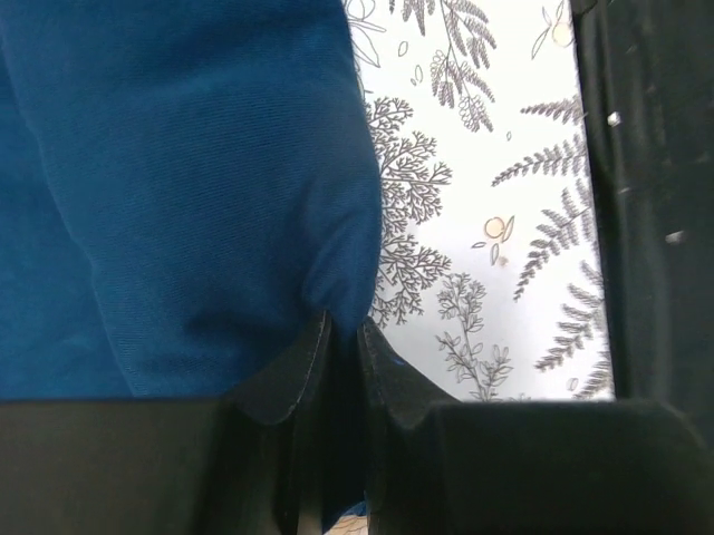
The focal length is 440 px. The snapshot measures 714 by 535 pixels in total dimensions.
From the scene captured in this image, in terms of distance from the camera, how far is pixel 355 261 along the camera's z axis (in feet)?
0.44

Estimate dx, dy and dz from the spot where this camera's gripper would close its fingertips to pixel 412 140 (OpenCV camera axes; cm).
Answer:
(2.4, -6.5, 0.7)

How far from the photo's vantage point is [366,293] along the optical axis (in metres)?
0.14

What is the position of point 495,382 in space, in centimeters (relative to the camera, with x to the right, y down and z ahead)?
(5.6, 4.2, 16.5)

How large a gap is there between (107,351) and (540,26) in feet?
0.62

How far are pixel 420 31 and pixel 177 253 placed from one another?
112 mm

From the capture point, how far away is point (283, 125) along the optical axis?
5.09 inches

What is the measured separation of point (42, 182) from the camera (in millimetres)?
145

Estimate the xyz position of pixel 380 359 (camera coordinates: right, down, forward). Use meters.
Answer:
(0.008, 0.020, 0.101)

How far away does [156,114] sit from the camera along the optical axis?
4.85 inches

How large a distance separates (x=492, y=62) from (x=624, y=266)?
0.09 metres

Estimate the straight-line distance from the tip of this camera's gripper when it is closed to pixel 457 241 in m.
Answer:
0.05

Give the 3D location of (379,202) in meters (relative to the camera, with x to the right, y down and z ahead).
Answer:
(0.010, -0.022, 0.141)

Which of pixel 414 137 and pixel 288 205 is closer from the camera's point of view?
pixel 288 205

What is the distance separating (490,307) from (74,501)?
151 mm

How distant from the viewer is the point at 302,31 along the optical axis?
0.14 meters

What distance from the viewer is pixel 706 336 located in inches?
6.68

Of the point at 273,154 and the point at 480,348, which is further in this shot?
the point at 480,348

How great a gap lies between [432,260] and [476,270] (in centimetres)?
1.7

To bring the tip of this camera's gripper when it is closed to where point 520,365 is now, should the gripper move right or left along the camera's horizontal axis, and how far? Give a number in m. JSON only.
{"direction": "right", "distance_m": 0.067}

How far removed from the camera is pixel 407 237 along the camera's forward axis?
0.522 ft

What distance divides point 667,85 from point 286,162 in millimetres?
145

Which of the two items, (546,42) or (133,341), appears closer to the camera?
(133,341)

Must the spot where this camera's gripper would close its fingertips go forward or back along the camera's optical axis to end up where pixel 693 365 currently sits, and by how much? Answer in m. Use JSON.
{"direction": "forward", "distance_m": 0.021}

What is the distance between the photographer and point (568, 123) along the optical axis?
0.520 feet
